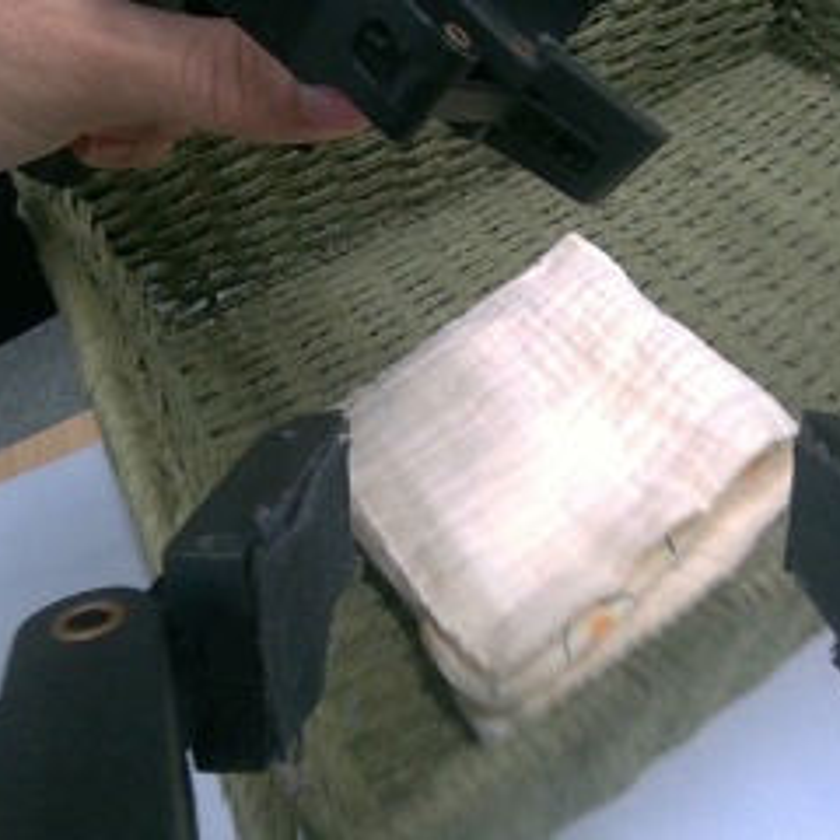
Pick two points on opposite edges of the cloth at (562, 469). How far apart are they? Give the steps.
Real size ≈ 13.4 cm
Opposite edges: (401, 588), (717, 356)
Size in pixels = √((717 - 401)² + (588 - 356)²) = 392 px
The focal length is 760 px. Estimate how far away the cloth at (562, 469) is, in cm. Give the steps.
Distance = focal length · real size / size in pixels = 760 · 13.4 / 392 = 26.0 cm
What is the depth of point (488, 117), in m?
0.148
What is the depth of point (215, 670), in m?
0.070
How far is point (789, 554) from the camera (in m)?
0.101
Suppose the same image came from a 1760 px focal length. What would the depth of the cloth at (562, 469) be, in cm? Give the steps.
Distance = focal length · real size / size in pixels = 1760 · 13.4 / 392 = 60.2 cm
